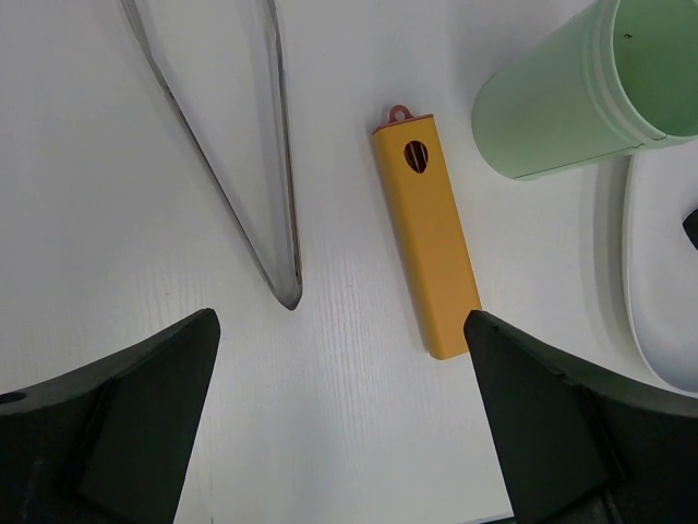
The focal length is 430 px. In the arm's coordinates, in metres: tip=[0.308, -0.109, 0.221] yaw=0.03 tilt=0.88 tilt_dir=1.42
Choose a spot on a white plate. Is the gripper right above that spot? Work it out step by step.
White plate: at (660, 257)
Where the gripper would land: (294, 287)
Error right in the picture ~ 0.364 m
Error up in the picture ~ 0.031 m
Picture right, in the arm's axes = (cos(yaw), sin(yaw)) = (cos(0.03), sin(0.03)) = (1.000, 0.030)
Picture up, in the arm's axes = (-sin(yaw), cos(yaw)) = (-0.030, 1.000)
Move = error right * picture right + error up * picture up = 0.364 * (1.000, 0.030) + 0.031 * (-0.030, 1.000) = (0.363, 0.042) m
Target = tip + move = (0.308, -0.109) + (0.363, 0.042) = (0.671, -0.067) m
Length of the move = sqrt(0.363**2 + 0.042**2) = 0.365 m
Lined up (within 0.02 m)? 0.365 >= 0.02, so no
